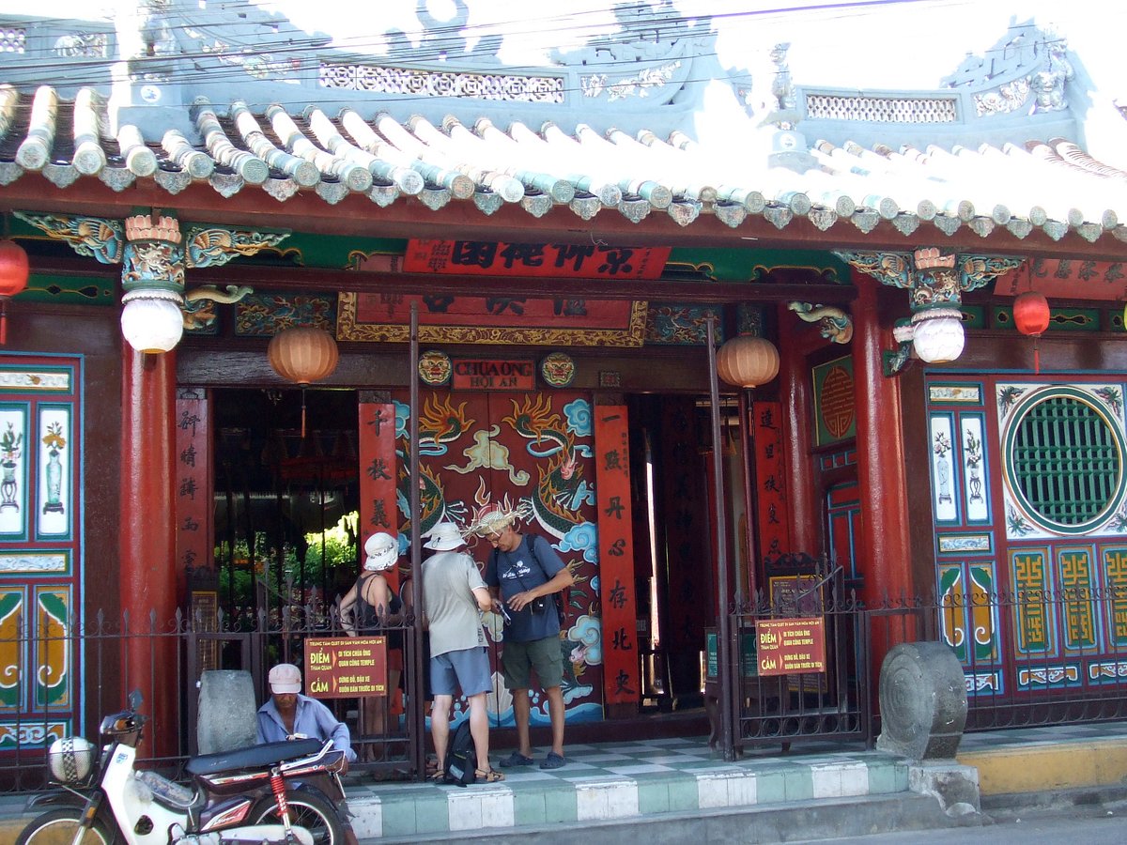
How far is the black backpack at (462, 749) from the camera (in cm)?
665.2
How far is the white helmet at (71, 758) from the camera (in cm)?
546.1
